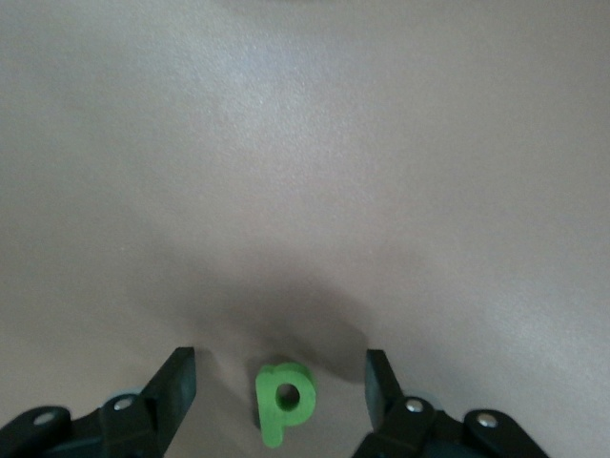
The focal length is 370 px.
[request] How far is the green letter at pixel (284, 403) displaced sideways from the gripper fingers?
[reply] right by 0.1 cm
[request] In the camera on the hand, the green letter at pixel (284, 403) is how much up or down from the gripper center line?
[reply] down by 1.2 cm
